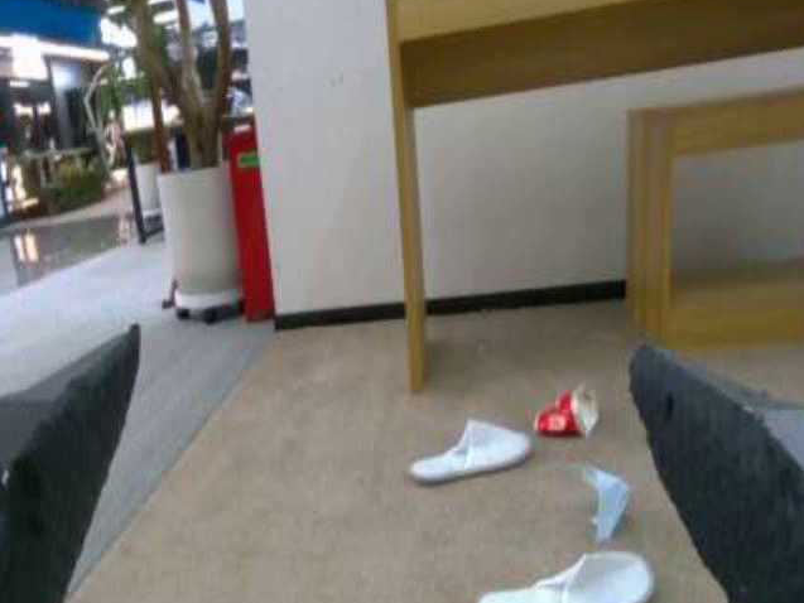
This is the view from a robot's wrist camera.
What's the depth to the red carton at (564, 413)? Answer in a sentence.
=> The red carton at (564, 413) has a depth from the camera of 1270 millimeters.
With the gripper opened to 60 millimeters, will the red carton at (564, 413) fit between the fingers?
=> No.
